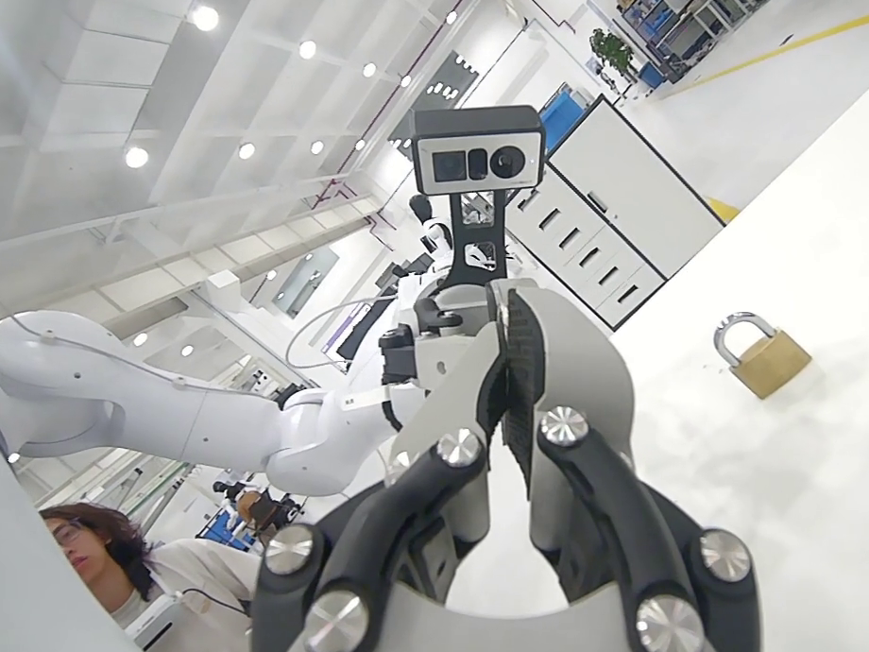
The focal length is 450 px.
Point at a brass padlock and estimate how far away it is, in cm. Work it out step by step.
Location: (775, 357)
Opposite edges: (734, 374), (776, 330)
Apparent size = √((776 − 734)² + (374 − 330)²) = 61 px
True size ≈ 4.1 cm
Depth = focal length × true size / apparent size = 450 × 4.1 / 61 = 30.2 cm
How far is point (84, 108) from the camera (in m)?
2.925
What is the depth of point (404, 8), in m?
5.323
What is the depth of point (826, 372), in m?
0.290
